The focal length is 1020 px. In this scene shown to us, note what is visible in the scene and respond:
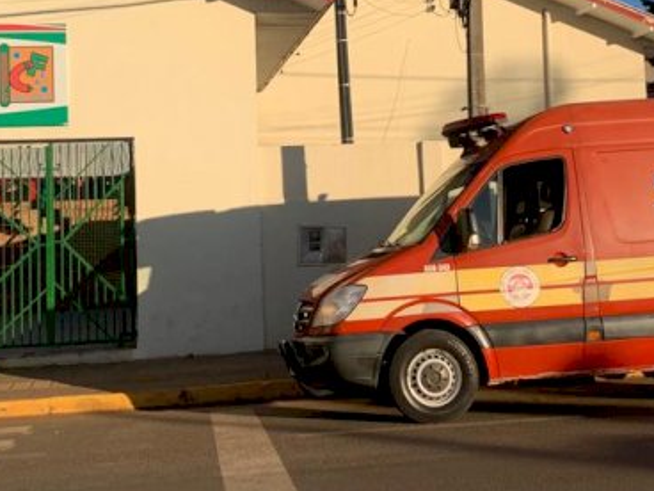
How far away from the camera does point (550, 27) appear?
2310 centimetres

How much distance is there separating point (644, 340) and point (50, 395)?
5.84 meters

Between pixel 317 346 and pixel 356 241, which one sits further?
pixel 356 241

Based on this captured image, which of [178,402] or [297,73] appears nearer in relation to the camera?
[178,402]

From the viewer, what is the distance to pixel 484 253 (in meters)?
8.39

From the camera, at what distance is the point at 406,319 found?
27.2 feet

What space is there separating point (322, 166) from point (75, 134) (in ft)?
10.4

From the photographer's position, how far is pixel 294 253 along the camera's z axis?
13.2 m

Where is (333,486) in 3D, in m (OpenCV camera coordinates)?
(0.04, 1.48, 6.44)

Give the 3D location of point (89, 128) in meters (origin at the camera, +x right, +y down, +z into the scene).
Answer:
(-3.02, -1.48, 12.86)

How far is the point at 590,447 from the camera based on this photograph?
7313mm

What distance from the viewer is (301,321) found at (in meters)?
8.79

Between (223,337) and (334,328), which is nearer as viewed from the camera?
(334,328)

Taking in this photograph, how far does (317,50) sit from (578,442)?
54.0ft

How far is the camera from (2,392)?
35.7ft

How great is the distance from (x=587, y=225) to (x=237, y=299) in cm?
561

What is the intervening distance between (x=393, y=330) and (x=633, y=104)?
2.90 m

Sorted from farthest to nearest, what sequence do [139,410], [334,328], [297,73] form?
[297,73] > [139,410] > [334,328]

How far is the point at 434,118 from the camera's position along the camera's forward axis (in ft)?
76.4

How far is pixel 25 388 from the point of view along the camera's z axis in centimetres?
1106

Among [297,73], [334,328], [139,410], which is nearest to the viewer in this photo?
[334,328]

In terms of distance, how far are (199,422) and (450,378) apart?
234cm

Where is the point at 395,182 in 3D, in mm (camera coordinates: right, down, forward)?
(889, -827, 13320)
